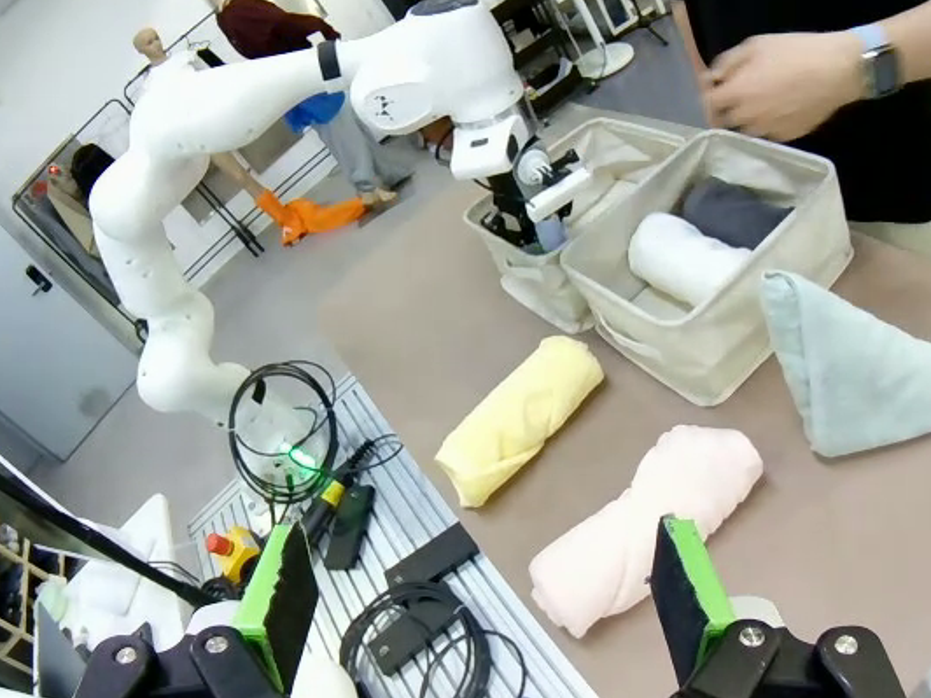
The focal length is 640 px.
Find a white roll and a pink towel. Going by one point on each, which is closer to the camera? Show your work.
White roll: at (685, 263), depth ≈ 70.6 cm
Pink towel: at (700, 473), depth ≈ 54.6 cm
Compare the depths: 54.6 < 70.6
Closer: pink towel
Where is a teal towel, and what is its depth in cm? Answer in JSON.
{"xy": [870, 385], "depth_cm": 48.1}
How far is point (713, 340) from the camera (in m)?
0.594
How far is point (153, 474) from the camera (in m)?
3.017
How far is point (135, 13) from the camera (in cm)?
331.5
